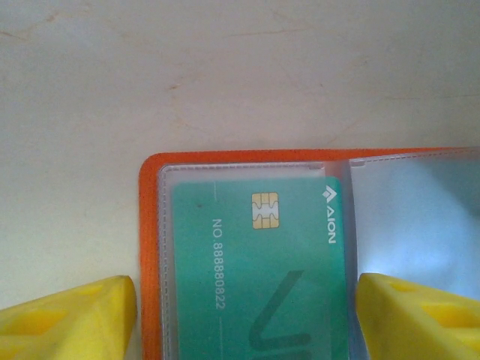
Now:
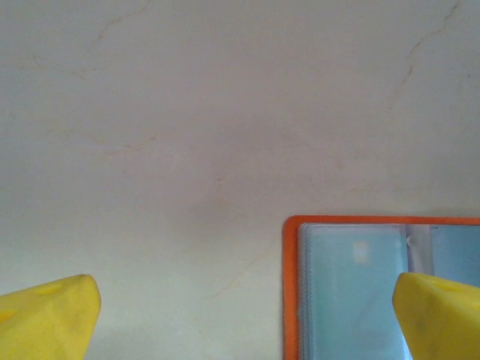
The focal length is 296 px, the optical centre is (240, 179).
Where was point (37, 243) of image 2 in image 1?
out of view
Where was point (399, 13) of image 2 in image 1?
out of view
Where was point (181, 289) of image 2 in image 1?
[124, 264]
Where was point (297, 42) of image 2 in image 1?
out of view
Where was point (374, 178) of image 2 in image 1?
[415, 78]
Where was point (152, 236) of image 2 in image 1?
[67, 184]
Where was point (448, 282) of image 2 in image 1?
on the gripper
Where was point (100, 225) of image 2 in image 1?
out of view
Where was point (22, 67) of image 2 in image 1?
out of view
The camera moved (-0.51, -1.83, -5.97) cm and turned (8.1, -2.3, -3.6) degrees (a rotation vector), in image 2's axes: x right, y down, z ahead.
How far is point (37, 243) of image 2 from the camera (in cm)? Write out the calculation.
Match in image 1: out of view, so can't triangulate
Depth by eye ≈ 14.4 cm
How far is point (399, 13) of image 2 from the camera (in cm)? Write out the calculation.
Match in image 1: out of view, so can't triangulate
Depth by eye ≈ 19.4 cm
